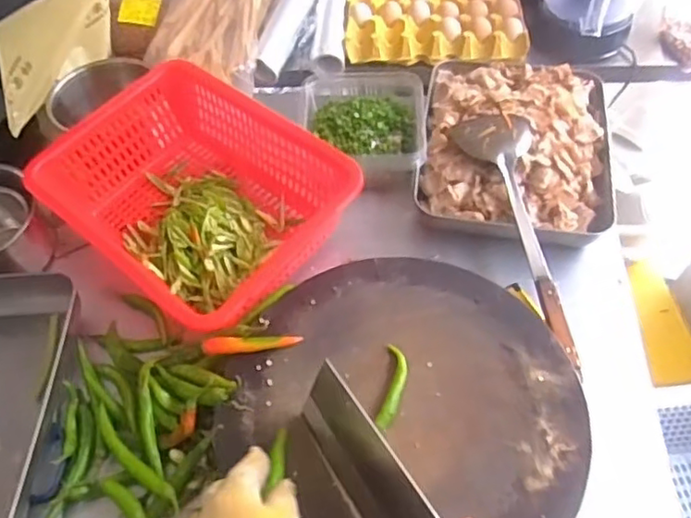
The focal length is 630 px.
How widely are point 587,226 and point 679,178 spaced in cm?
80.4

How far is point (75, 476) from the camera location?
2.025 ft

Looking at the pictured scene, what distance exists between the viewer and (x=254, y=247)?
0.739 meters

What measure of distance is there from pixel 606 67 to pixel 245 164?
651 mm

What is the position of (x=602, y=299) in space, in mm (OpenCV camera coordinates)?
(301, 47, 733)

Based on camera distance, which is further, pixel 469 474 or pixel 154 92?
pixel 154 92

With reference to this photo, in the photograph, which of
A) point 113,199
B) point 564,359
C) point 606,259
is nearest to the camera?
point 564,359

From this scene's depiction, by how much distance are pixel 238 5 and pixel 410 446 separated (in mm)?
809

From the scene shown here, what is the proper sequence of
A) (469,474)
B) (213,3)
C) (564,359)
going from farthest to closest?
(213,3) > (564,359) > (469,474)

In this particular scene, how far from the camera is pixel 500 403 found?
59.4 cm

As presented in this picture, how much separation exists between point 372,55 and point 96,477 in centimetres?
74.3

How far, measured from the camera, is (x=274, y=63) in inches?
39.56

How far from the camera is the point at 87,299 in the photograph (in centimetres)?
80.0

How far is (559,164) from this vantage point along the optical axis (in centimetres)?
75.9

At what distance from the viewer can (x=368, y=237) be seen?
0.797 m

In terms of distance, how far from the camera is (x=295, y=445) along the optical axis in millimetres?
590

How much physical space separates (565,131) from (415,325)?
341mm

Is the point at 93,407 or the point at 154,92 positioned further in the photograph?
the point at 154,92

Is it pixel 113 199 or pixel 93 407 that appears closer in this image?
pixel 93 407

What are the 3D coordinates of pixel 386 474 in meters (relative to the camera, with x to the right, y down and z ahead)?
(0.033, 0.173, 0.500)

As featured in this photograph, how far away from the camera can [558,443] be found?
1.878 feet

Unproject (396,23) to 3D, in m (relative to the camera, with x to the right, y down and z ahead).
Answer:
(0.085, -0.396, 1.051)

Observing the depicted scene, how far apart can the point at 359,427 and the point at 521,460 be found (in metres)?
0.162
